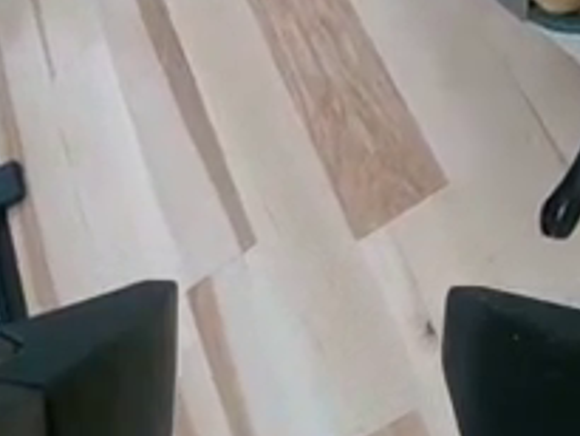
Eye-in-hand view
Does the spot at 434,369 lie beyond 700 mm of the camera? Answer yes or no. No
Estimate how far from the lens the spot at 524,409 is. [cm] Close to 9 cm.
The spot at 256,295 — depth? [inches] 16 in or so.
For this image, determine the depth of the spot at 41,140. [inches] Maybe 20 in.
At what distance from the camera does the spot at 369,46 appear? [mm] Roughly 416 mm from the viewpoint.
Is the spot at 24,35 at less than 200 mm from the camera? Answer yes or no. No
